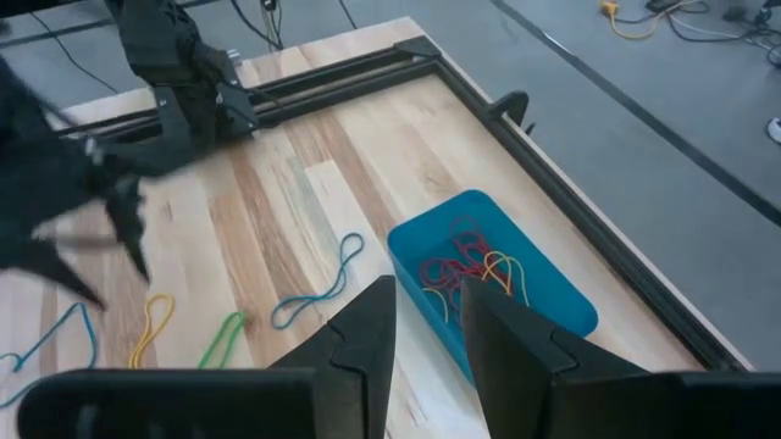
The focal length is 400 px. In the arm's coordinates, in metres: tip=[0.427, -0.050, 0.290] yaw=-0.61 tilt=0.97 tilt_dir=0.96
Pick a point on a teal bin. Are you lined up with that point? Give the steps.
Teal bin: at (421, 238)
Going straight down, the gripper lands at: (399, 435)
Error right in the picture ≈ 0.025 m
Error up in the picture ≈ 0.193 m
Picture right, in the arm's axes = (cos(yaw), sin(yaw)) = (cos(-0.61), sin(-0.61)) = (0.820, -0.573)
Picture up, in the arm's axes = (-sin(yaw), cos(yaw)) = (0.573, 0.820)
Move = error right × picture right + error up × picture up = 0.025 × (0.820, -0.573) + 0.193 × (0.573, 0.820) = (0.131, 0.144) m
New position = tip + move = (0.427, -0.050) + (0.131, 0.144) = (0.558, 0.094) m
Length of the move = √(0.131² + 0.144²) = 0.195 m
Lined up (within 0.02 m)? 0.195 ≥ 0.02, so no
